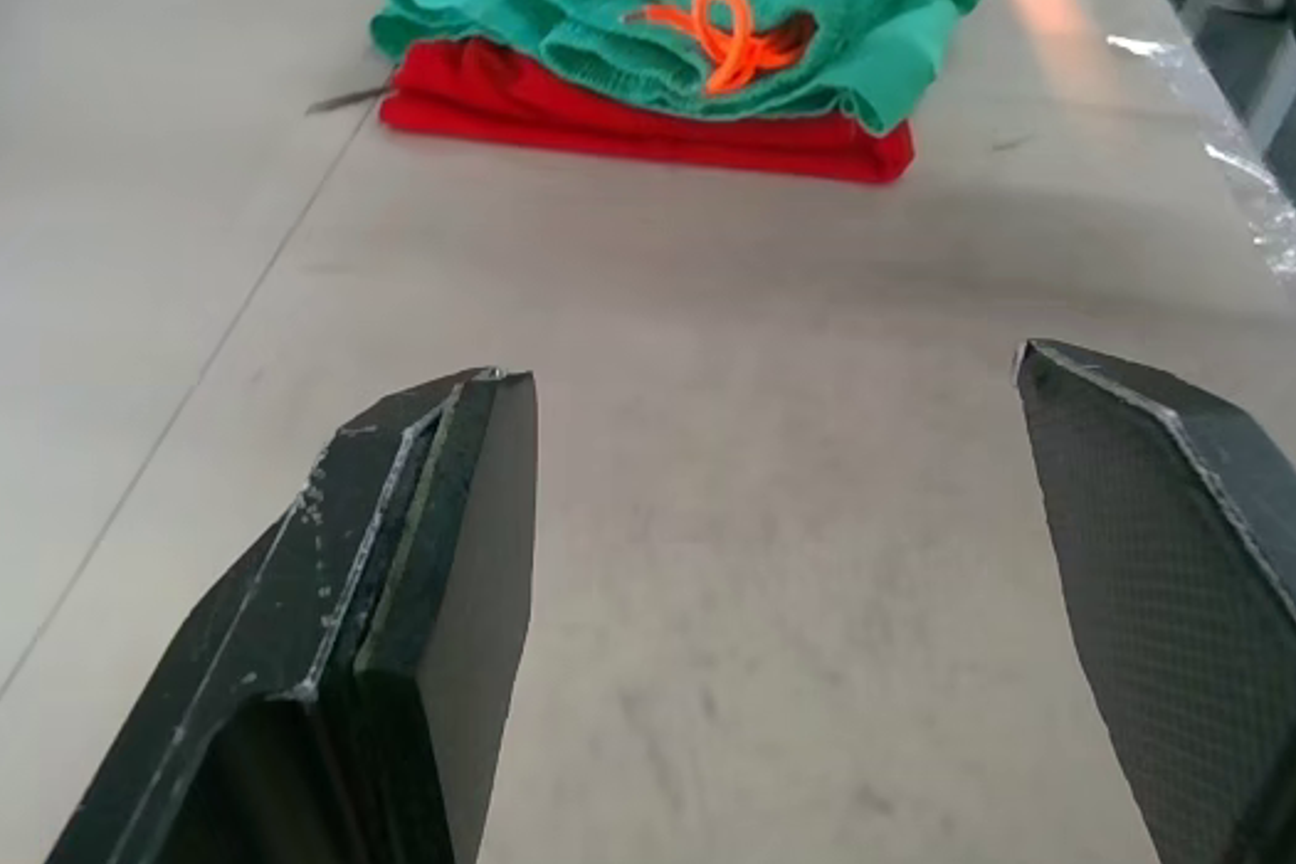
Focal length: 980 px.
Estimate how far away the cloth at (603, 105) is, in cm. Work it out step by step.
Real size ≈ 22.1 cm
Edge pixels: (397, 79), (911, 145)
Size in pixels = sqrt((911 - 397)^2 + (145 - 79)^2) = 518 px
Depth = focal length * real size / size in pixels = 980 * 22.1 / 518 = 41.8 cm
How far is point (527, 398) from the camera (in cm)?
9.4
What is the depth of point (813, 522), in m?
0.270
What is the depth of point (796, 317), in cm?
33.2
